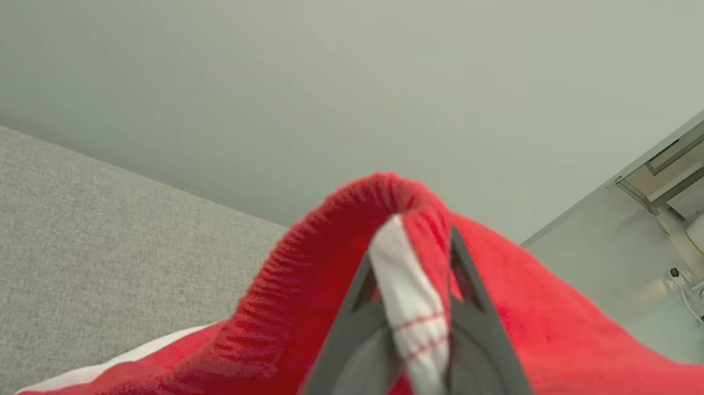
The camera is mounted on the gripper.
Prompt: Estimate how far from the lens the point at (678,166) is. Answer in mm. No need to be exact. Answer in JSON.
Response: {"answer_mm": 3749}

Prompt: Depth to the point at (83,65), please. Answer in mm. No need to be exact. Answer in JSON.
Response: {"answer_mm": 555}

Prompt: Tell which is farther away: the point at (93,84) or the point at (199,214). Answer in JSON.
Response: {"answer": "point at (93,84)"}

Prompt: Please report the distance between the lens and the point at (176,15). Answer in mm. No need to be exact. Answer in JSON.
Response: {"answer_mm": 531}

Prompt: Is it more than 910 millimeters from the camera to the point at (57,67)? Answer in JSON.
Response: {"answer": false}

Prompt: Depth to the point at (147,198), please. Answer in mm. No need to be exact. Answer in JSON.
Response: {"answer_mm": 318}

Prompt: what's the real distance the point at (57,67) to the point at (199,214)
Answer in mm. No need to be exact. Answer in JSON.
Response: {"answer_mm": 336}

